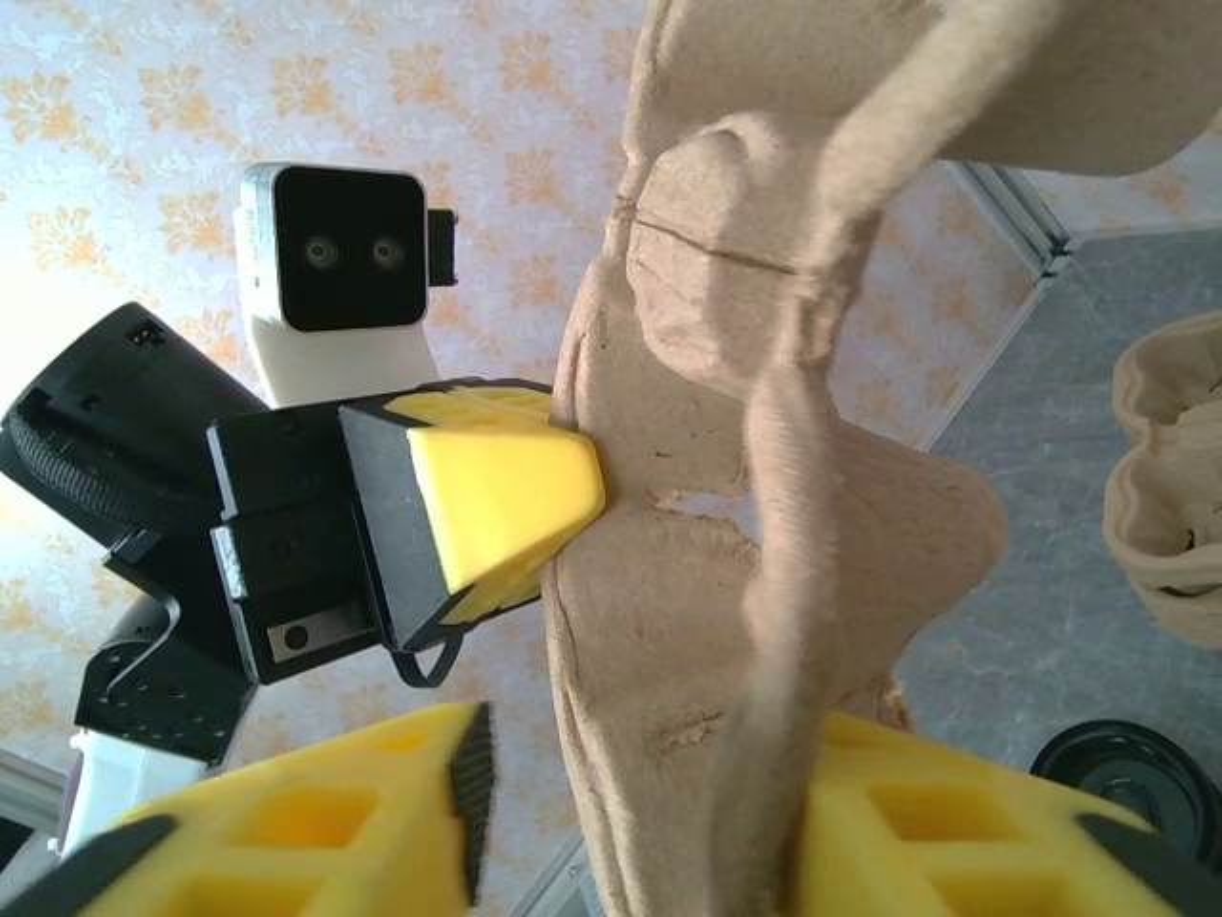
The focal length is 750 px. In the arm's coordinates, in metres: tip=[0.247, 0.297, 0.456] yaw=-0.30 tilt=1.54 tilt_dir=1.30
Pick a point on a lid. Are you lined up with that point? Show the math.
Lid: at (1114, 759)
Where the gripper would land if it went straight down: below the image
Offset right in the image ≈ -0.011 m
Offset up in the image ≈ 0.211 m
Image right, in the arm's axes = (cos(yaw), sin(yaw)) = (cos(-0.30), sin(-0.30)) = (0.955, -0.296)
Image up, in the arm's axes = (-sin(yaw), cos(yaw)) = (0.296, 0.955)
Move = offset right × image right + offset up × image up = -0.011 × (0.955, -0.296) + 0.211 × (0.296, 0.955) = (0.052, 0.205) m
Goal = tip + move = (0.247, 0.297) + (0.052, 0.205) = (0.299, 0.502) m
Length of the move = √(0.052² + 0.205²) = 0.211 m
Lined up (within 0.02 m)? 0.211 ≥ 0.02, so no
